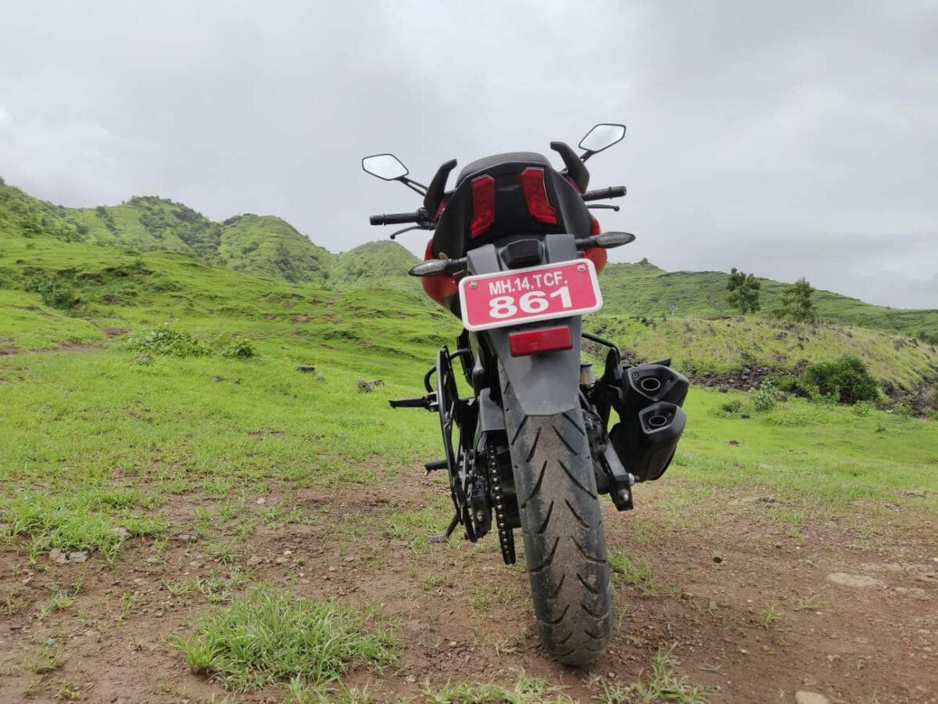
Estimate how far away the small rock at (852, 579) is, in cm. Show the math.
Edge pixels: (827, 577), (883, 585)
True span ≈ 32.2 cm
Span in the image = √((883 − 827)² + (585 − 577)²) = 57 px
Focal length ≈ 530 px
Depth = focal length × true span / span in the image = 530 × 32.2 / 57 = 299.4 cm
